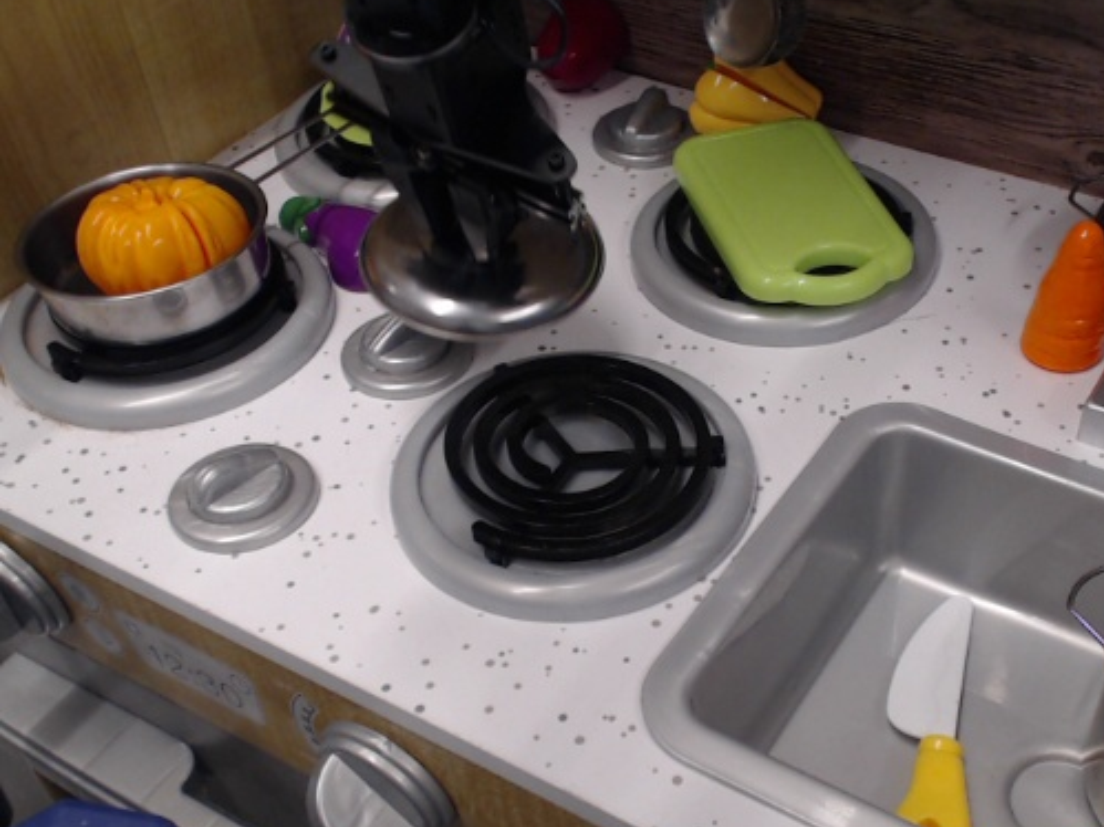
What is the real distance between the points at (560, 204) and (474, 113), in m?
0.04
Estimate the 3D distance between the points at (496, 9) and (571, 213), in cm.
6.6
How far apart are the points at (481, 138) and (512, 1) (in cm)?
4.3
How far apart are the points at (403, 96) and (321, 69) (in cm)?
4.9
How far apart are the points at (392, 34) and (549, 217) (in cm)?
7.9
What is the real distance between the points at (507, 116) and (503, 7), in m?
0.04
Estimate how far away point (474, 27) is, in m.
0.40
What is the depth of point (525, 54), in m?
0.44
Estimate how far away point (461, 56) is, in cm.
40.5
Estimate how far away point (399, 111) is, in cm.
42.6
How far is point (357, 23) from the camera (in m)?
0.39
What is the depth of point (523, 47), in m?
0.44
